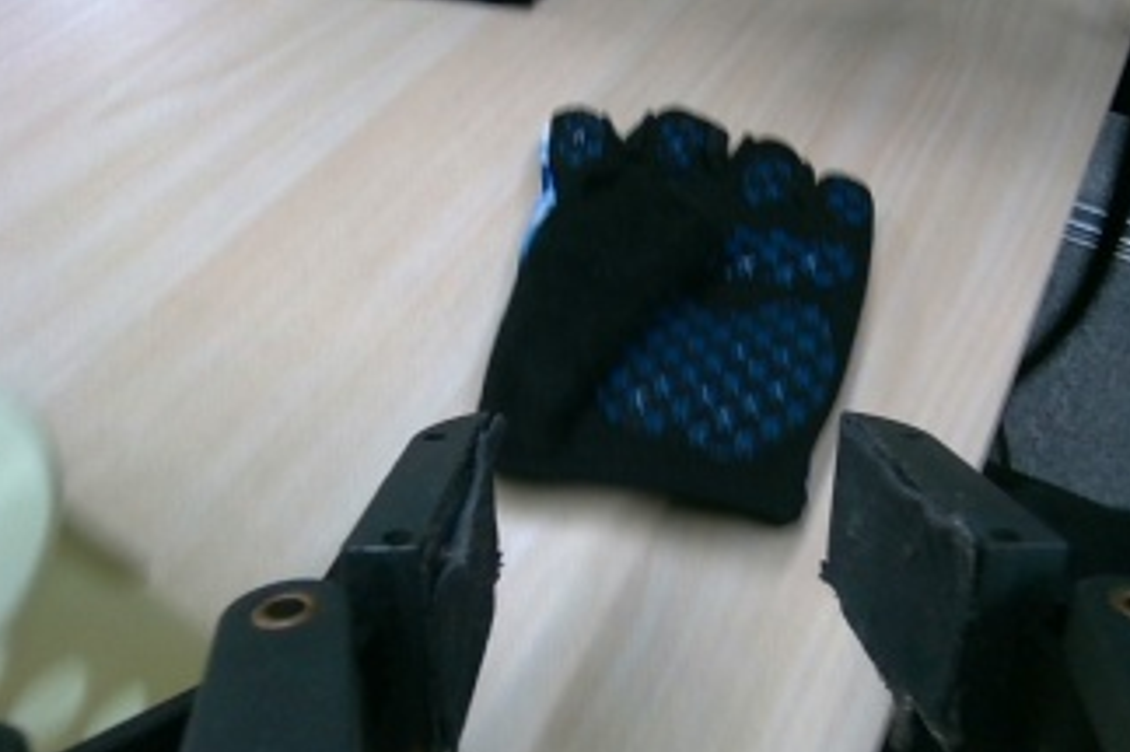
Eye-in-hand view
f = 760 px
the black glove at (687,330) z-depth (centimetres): 17.5
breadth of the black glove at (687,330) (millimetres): 78
